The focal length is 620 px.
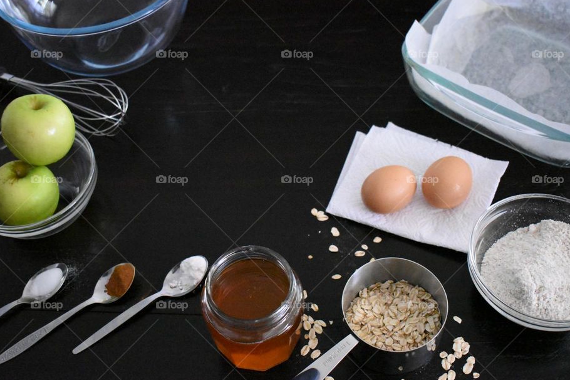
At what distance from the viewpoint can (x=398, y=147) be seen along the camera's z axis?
104 centimetres

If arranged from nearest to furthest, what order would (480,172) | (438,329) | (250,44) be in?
(438,329)
(480,172)
(250,44)

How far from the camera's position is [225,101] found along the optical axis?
1128mm

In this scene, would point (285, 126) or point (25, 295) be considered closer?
point (25, 295)

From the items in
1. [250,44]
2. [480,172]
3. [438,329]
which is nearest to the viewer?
[438,329]

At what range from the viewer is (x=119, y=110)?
111 cm

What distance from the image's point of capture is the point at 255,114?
111 centimetres

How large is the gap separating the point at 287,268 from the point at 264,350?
4.3 inches

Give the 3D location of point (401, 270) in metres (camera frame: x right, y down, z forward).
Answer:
(0.17, 0.11, 0.88)

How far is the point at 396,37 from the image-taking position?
3.94 feet

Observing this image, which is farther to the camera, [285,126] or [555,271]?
[285,126]

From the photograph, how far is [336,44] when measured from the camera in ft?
3.92

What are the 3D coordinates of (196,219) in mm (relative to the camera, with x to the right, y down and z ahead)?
(-141, 47, 991)

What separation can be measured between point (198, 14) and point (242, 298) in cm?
67

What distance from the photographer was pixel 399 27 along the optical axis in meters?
1.21

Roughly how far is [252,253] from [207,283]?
7 cm

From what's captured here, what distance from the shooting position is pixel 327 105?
3.64 feet

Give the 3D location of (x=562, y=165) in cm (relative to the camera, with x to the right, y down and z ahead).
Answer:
(45, -4, 101)

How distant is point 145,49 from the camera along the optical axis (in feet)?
3.48

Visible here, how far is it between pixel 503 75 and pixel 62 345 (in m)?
0.85

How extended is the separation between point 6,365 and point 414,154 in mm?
697

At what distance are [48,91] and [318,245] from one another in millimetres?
587

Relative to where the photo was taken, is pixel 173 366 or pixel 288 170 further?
pixel 288 170
